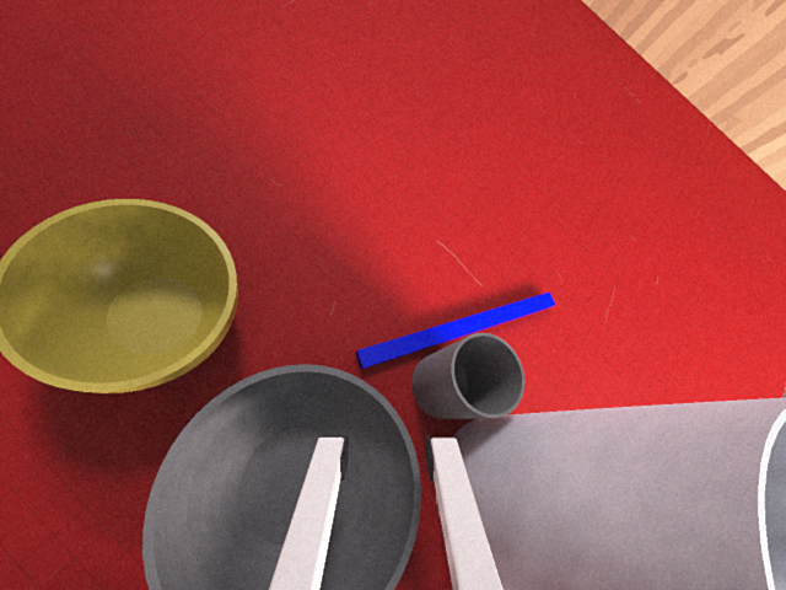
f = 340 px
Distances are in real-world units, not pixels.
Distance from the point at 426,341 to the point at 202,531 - 6 in
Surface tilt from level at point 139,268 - 42 degrees
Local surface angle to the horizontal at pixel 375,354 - 1 degree
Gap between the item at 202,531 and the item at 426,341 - 1 in
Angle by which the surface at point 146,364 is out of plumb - 45 degrees
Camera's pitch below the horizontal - 63 degrees
